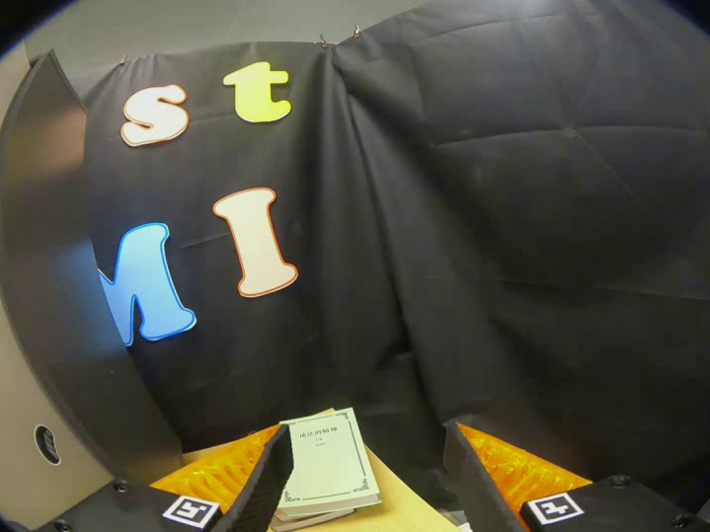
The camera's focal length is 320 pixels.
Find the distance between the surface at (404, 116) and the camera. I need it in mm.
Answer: About 735 millimeters.
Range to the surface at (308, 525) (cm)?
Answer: About 41.6 centimeters.
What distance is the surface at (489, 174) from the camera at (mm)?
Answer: About 607 millimeters.
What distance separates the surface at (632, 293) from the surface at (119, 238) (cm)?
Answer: About 108.6 centimeters.
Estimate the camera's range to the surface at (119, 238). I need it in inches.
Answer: About 23.6 inches.
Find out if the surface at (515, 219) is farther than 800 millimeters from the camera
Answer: No.
